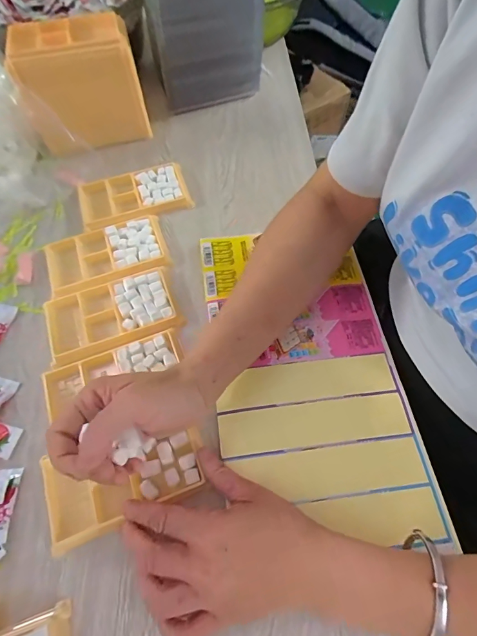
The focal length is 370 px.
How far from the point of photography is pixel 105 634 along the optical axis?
0.275m

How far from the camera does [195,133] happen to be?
53.9 centimetres

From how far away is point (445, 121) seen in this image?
0.722ft

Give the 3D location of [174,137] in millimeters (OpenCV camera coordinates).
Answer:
(-92, -259, 536)

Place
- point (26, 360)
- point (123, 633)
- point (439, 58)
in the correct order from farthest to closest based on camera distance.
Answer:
point (26, 360) > point (123, 633) > point (439, 58)

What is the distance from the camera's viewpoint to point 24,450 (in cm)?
33.6

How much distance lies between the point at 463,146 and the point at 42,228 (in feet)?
1.514

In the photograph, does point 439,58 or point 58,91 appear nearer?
point 439,58

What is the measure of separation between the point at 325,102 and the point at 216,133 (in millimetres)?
762

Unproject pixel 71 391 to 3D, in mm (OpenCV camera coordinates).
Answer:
(-160, 70, 356)

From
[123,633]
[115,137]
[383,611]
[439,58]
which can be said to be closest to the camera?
[439,58]

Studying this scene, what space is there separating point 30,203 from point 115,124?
17.1 cm

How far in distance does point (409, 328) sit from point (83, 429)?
1.037ft

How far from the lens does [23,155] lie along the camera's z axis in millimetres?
507

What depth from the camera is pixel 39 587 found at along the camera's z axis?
0.288 meters

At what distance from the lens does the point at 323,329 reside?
37.8 centimetres

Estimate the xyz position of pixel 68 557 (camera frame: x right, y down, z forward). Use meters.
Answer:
(-0.136, 0.192, 0.298)

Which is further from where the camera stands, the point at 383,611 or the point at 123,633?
the point at 123,633

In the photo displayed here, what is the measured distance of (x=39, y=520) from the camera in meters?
0.312

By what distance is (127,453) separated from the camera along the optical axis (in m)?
0.283

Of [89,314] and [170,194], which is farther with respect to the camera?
[170,194]

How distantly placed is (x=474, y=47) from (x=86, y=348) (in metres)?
0.368

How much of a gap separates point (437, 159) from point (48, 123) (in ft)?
1.478
